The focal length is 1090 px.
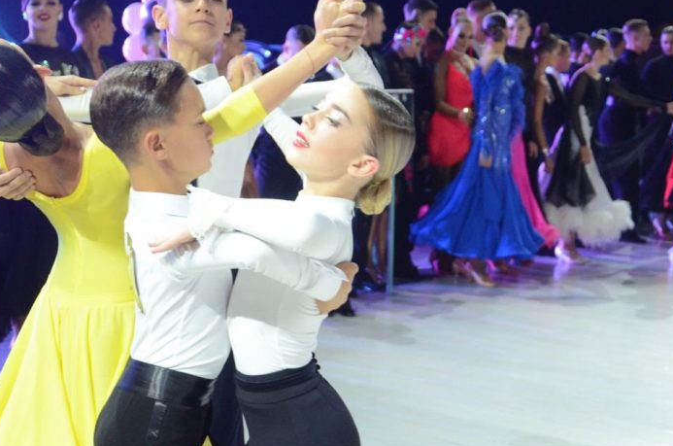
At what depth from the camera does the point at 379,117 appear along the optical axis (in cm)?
213

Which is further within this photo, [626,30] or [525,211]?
[626,30]

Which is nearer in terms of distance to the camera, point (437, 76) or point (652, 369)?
point (652, 369)

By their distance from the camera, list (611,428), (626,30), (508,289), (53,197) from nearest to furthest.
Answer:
(53,197) < (611,428) < (508,289) < (626,30)

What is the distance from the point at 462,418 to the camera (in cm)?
404

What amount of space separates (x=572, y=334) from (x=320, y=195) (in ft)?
11.6

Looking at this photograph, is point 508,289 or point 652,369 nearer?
point 652,369

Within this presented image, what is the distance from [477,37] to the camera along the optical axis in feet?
24.3

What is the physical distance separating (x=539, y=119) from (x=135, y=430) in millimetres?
5452

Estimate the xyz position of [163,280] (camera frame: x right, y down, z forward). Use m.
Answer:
(-0.33, 0.11, 2.06)

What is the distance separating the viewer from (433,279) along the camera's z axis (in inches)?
267

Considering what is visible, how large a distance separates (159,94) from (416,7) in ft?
16.7

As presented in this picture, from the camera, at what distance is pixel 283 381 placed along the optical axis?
208 cm

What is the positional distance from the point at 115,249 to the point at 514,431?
1998 mm

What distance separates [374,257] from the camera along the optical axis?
6531mm

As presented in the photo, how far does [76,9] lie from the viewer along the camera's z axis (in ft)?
17.1

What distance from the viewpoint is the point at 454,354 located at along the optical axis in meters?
4.96

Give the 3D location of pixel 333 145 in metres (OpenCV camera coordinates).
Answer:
(-0.01, -0.15, 2.09)

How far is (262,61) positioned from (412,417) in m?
2.96

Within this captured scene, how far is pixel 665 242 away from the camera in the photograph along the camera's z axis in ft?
27.9

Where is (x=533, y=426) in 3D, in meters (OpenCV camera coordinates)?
(0.71, 0.73, 3.98)

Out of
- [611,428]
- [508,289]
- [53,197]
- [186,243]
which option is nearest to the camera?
[186,243]

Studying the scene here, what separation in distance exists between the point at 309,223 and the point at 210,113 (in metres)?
0.46
